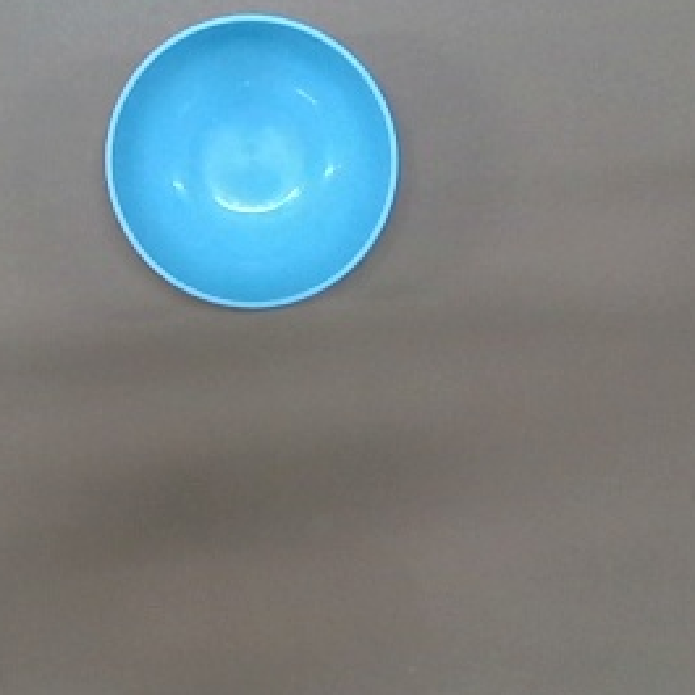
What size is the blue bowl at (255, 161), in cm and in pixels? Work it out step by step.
Physical size ≈ 13.6 cm
Edges: (106, 162), (399, 162)
Apparent size = 399 - 106 = 293 px
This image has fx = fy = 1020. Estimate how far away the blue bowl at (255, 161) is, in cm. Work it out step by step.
Distance from the camera = focal length * physical size / apparent size = 1020 * 13.6 / 293 = 47.3 cm
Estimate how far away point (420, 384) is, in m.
0.55
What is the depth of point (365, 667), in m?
0.59
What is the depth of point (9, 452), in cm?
55.2
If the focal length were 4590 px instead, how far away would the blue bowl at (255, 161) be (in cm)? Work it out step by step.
Distance from the camera = focal length * physical size / apparent size = 4590 * 13.6 / 293 = 213.1 cm
